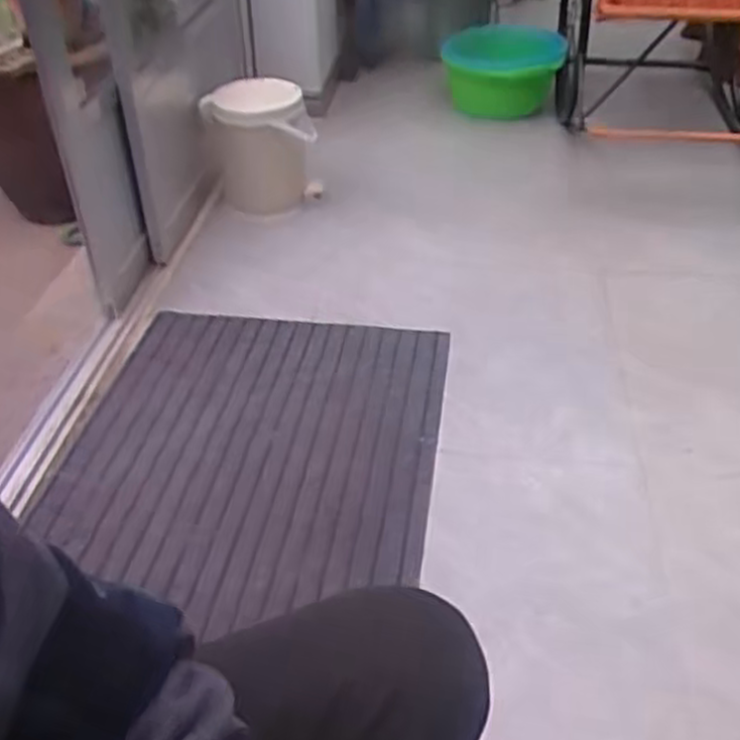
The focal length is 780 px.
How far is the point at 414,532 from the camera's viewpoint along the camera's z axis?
1157mm

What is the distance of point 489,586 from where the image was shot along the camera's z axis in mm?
1072

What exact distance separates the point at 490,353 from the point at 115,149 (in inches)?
33.24

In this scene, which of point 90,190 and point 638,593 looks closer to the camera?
point 638,593

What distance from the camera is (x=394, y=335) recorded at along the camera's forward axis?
58.92 inches

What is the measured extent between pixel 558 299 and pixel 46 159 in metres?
1.389

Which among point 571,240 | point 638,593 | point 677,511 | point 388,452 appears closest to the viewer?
point 638,593

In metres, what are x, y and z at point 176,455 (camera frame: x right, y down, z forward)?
(-0.318, 0.141, 1.290)

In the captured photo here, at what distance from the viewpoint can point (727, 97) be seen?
2.478m

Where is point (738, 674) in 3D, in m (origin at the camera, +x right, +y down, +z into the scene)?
(0.461, 0.381, 0.978)

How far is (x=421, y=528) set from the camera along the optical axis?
1.162 meters

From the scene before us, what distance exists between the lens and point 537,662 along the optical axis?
3.247ft

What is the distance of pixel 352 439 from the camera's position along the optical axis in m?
1.308

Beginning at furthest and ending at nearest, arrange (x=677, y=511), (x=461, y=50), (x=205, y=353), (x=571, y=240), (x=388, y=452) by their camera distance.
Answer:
(x=461, y=50) → (x=571, y=240) → (x=205, y=353) → (x=388, y=452) → (x=677, y=511)

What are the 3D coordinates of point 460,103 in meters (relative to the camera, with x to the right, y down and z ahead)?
(0.290, -0.856, 2.511)

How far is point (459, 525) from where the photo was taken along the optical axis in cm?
116.8

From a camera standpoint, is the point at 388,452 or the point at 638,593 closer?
the point at 638,593

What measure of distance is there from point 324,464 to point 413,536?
0.201m

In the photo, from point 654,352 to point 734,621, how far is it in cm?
59.0

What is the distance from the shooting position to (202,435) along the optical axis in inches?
51.54

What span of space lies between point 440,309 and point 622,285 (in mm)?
403

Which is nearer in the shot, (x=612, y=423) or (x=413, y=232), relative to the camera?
(x=612, y=423)

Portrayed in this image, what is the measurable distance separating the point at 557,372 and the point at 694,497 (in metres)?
0.356
